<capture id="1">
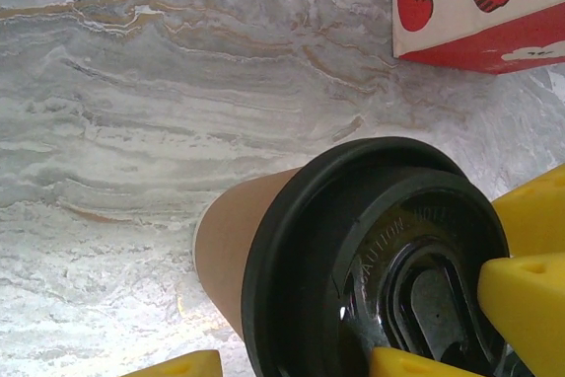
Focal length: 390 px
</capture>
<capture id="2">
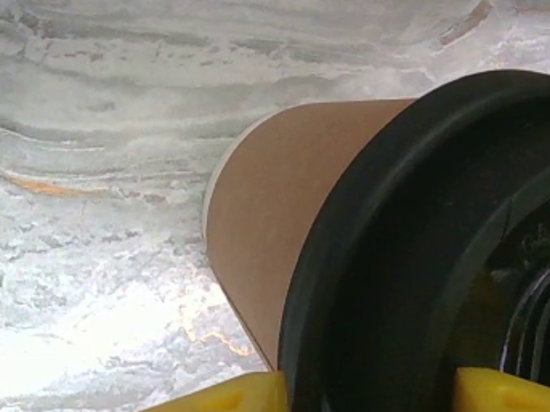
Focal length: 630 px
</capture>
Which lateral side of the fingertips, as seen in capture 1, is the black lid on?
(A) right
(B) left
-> (A) right
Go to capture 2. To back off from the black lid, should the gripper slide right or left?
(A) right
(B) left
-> (B) left
